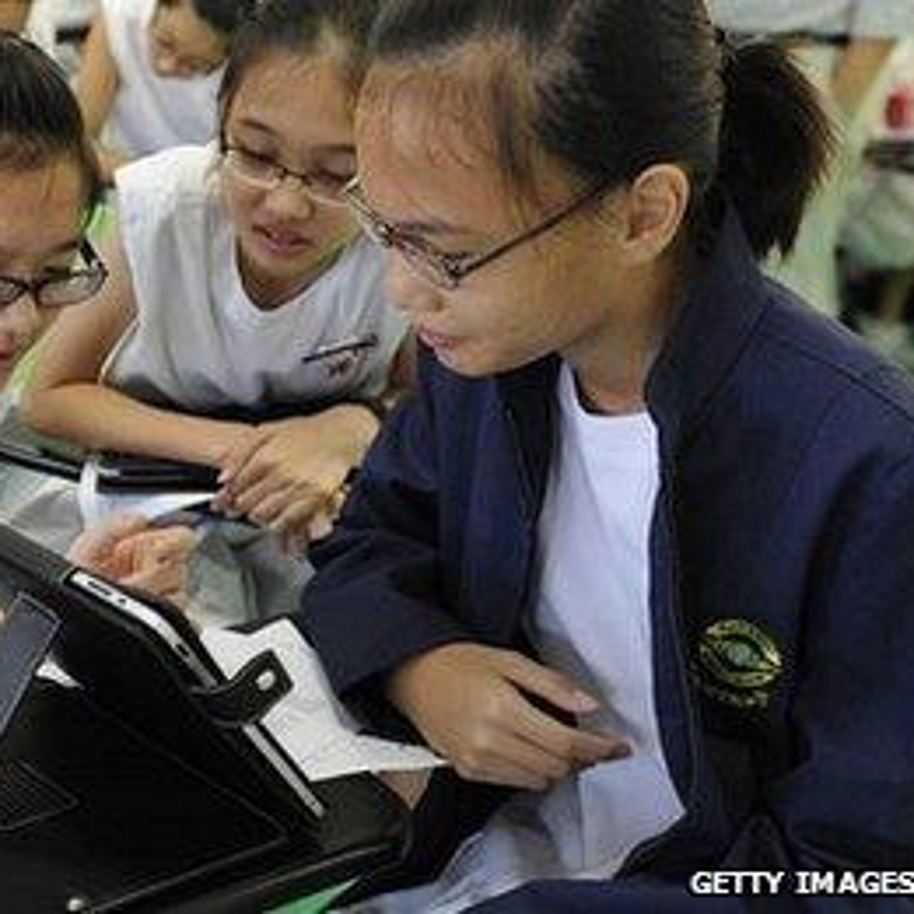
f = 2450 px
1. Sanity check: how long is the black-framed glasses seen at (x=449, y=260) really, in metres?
0.124 m
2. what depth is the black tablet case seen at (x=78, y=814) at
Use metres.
1.139 m
